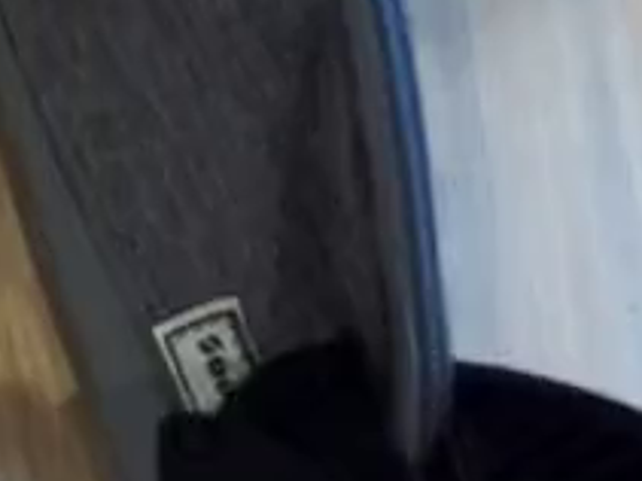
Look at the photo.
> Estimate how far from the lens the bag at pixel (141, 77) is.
Estimated at 0.206 meters.
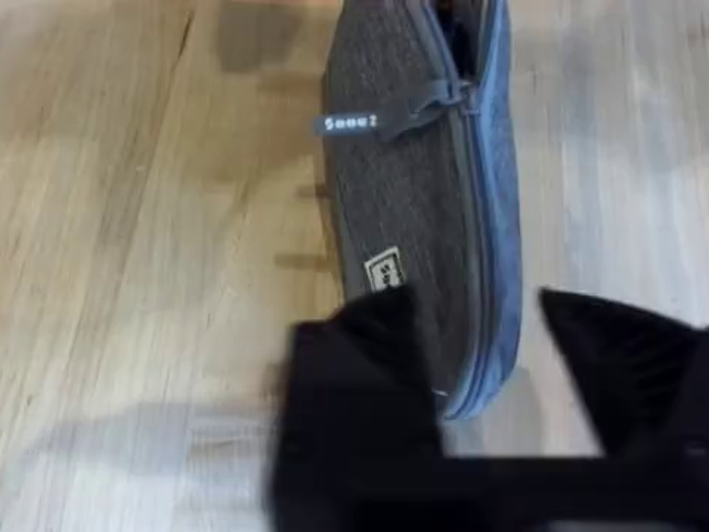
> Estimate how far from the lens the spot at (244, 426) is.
Estimated at 0.249 meters.
